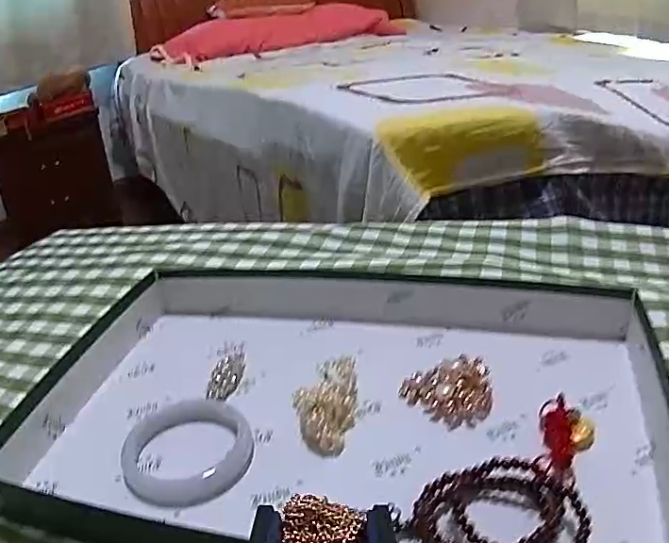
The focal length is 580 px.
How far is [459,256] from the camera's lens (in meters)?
0.483

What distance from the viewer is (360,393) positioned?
31.4 cm

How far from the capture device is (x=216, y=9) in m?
2.260

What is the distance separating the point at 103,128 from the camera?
7.592ft

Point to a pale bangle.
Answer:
(188, 452)

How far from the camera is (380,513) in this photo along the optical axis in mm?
110

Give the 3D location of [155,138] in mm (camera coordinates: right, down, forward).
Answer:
(-533, -419, 1679)

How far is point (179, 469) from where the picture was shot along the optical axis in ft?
0.889

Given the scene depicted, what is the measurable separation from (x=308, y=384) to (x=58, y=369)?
0.148 meters

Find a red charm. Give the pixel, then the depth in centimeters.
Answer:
(562, 426), 25.9 centimeters

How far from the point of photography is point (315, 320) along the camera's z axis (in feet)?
1.266

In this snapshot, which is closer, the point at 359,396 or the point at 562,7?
the point at 359,396

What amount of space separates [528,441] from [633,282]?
0.802ft

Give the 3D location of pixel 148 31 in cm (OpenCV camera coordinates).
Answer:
(-77.7, -106.5, 227.5)

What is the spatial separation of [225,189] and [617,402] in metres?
0.932

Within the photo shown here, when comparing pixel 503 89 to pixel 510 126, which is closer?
pixel 510 126

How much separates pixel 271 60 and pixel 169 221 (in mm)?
754

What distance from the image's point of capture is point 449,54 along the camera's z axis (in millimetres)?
1320

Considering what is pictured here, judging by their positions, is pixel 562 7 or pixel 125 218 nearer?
pixel 562 7
